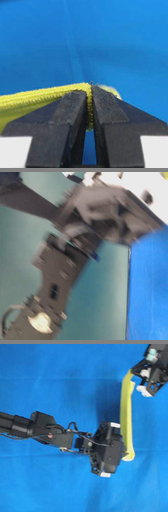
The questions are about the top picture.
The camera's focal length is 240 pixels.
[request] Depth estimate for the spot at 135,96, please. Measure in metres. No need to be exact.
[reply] 0.19 metres.
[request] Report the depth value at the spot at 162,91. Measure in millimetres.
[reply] 191 millimetres.
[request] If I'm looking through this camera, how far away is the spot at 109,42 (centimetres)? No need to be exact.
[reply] 21 centimetres.
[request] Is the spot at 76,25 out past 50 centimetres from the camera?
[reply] No.
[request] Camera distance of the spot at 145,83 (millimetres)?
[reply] 196 millimetres.
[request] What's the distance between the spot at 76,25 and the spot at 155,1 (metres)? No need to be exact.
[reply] 0.08 metres.
